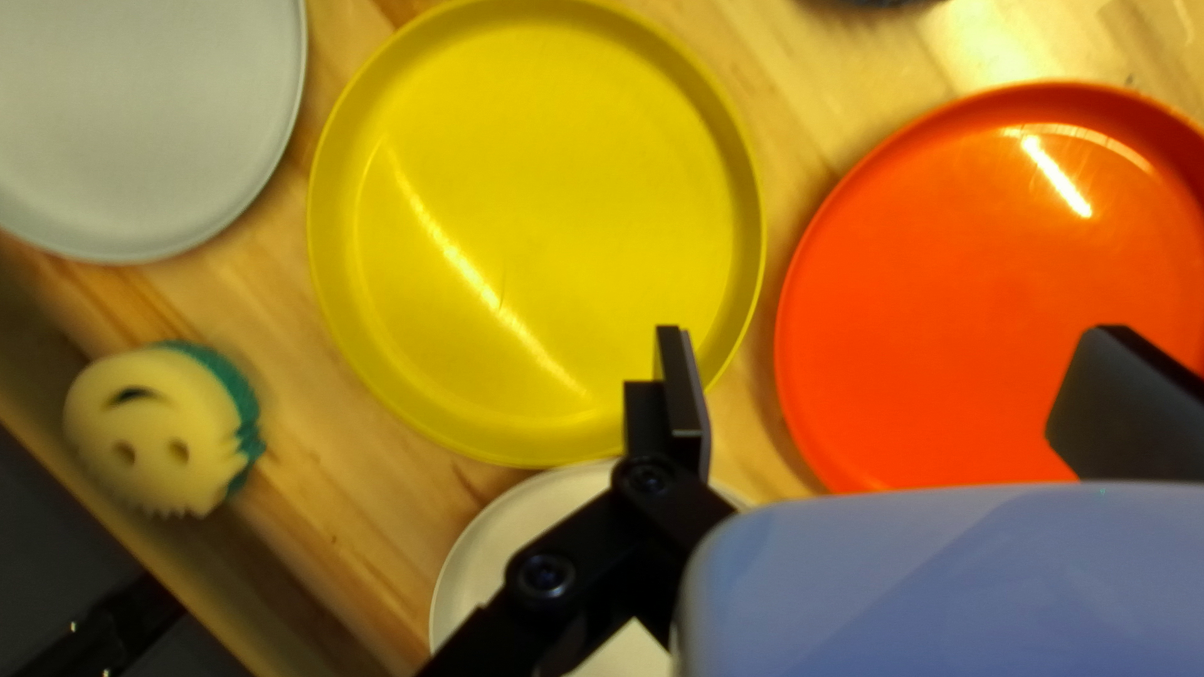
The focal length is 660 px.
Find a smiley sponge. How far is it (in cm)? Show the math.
Pixel: (160, 412)
Edge pixels: (110, 356), (226, 495)
Size in the image = sqrt((226 - 110)^2 + (495 - 356)^2) = 181 px
Physical size ≈ 10.3 cm
Depth = focal length * physical size / size in the image = 660 * 10.3 / 181 = 37.6 cm
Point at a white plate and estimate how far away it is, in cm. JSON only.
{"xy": [152, 83], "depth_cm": 37.7}
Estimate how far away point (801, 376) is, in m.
0.389
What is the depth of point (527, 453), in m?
0.396
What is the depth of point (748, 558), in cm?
7.2
